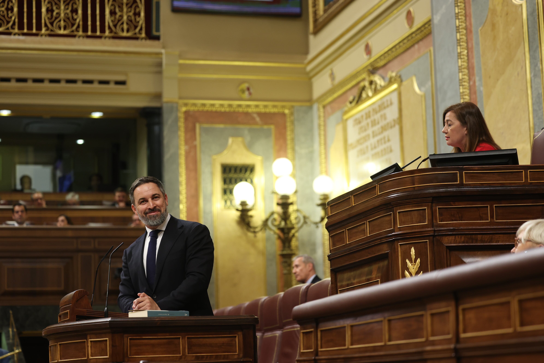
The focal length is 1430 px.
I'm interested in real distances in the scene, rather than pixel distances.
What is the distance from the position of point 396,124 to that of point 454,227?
9.01m

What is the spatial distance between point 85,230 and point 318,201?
12.5ft

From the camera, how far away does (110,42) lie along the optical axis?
19.0m

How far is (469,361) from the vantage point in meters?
3.55

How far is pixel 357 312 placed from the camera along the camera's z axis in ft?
14.7

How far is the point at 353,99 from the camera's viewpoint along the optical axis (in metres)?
16.9

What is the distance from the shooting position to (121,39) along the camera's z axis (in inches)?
757

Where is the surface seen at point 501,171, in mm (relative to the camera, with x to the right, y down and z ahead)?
(973, -41, 6047)

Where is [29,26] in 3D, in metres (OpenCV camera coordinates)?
(-3.25, -2.07, 19.08)

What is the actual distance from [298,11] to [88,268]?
5.38 meters

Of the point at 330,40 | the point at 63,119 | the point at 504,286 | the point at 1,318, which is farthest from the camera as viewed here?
the point at 63,119

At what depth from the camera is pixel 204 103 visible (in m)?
19.1

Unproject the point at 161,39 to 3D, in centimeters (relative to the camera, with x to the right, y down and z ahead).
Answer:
(-147, -189, 1905)

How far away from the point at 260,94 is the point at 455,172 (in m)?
13.5

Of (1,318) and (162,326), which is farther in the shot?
(1,318)

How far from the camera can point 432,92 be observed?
44.7ft

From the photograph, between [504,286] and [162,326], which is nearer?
[504,286]

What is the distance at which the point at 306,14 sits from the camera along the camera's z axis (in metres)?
19.8

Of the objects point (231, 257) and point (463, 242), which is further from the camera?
point (231, 257)

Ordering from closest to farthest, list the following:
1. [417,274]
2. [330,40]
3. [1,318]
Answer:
1. [417,274]
2. [1,318]
3. [330,40]

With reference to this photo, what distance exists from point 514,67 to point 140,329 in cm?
564

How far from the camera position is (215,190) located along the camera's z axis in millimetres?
18719

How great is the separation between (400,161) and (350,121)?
2.50 metres
